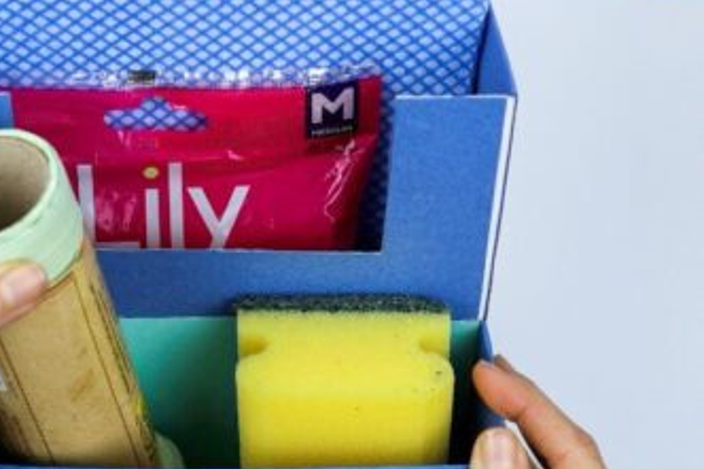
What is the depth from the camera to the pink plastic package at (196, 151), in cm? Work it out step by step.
Opposite edges: (14, 126), (383, 114)
True span across the line of sight ≈ 16.8 cm
Span in pixels = √((383 - 14)² + (126 - 114)²) = 369 px
Focal length ≈ 1190 px
Depth = focal length · true span / span in pixels = 1190 · 16.8 / 369 = 54.2 cm
